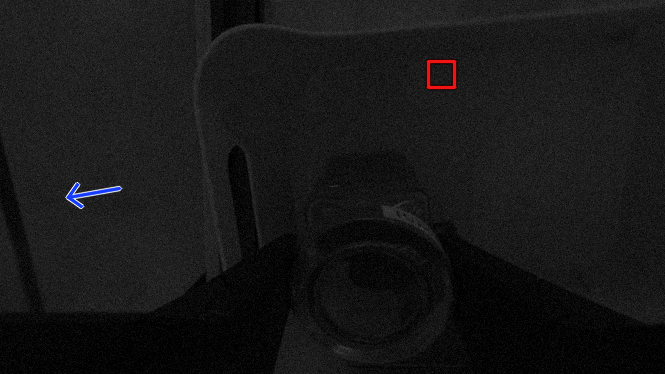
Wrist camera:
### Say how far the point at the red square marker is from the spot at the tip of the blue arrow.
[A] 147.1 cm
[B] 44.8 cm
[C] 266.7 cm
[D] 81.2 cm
[A] 147.1 cm

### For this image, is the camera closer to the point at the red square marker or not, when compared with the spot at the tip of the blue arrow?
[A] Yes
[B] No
[A] Yes

